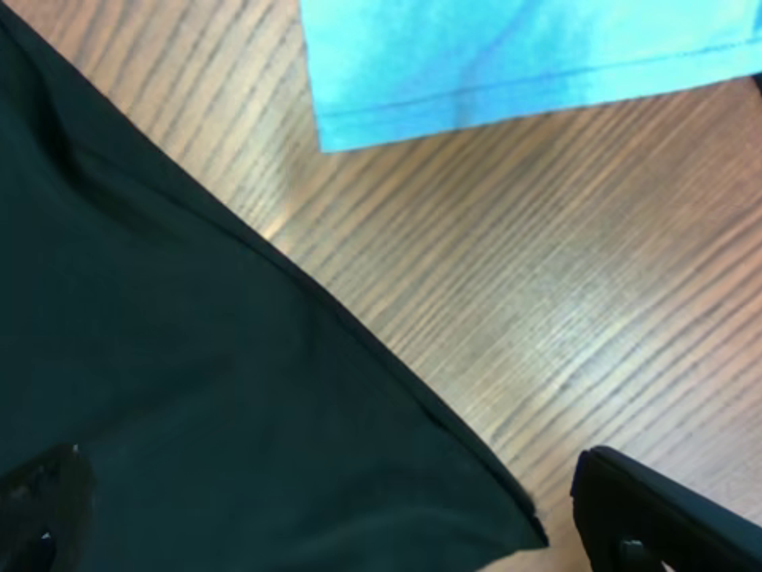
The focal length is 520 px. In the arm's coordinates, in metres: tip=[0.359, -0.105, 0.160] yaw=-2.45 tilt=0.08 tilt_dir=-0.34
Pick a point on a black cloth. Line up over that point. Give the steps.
Black cloth: at (70, 309)
Spot straight below the gripper: (347, 233)
Gap right in the picture ≈ -0.148 m
Gap up in the picture ≈ -0.045 m
Picture right, in the arm's axes = (cos(yaw), sin(yaw)) = (cos(-2.45), sin(-2.45)) = (-0.770, -0.638)
Picture up, in the arm's axes = (-sin(yaw), cos(yaw)) = (0.638, -0.770)
Move = gap right · picture right + gap up · picture up = -0.148 · (-0.770, -0.638) + (-0.045) · (0.638, -0.770) = (0.085, 0.129) m
New position = tip + move = (0.359, -0.105) + (0.085, 0.129) = (0.444, 0.024) m
Distance to move = √(0.085² + 0.129²) = 0.154 m
Lined up before moving (within 0.02 m)? 0.154 ≥ 0.02, so no
